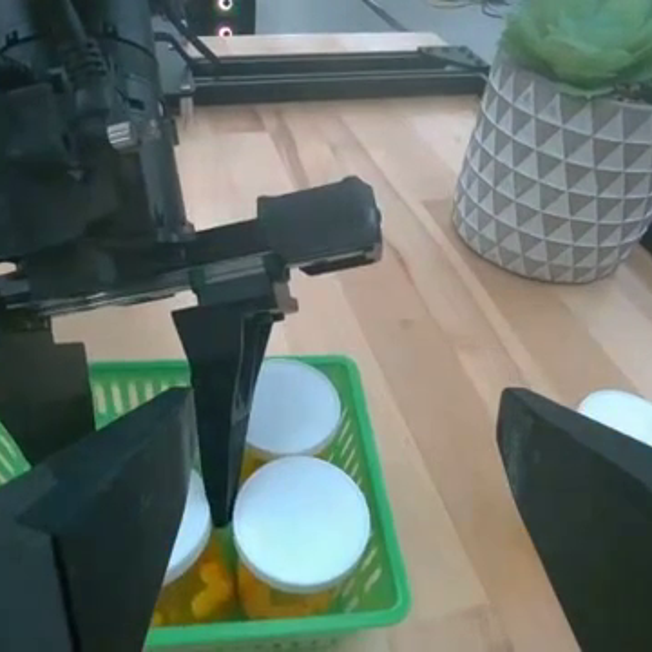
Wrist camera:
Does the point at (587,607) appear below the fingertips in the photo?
Yes.
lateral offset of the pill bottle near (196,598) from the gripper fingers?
Should be 42 mm to the left.
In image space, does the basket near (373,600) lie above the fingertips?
No.
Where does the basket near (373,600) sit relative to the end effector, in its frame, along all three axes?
Estimate: 15 mm to the right, 97 mm down and 53 mm forward.
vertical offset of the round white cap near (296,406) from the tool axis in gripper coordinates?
The up/down move of the end effector in its own frame that lines it up with the round white cap near (296,406) is 52 mm down.
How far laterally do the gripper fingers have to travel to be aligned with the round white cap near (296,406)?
Best guess: 10 mm to the left.
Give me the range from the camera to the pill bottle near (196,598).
Its depth is about 187 mm.
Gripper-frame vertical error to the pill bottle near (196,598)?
The up/down offset of the pill bottle near (196,598) from the tool axis, in the gripper's own frame, is 92 mm down.
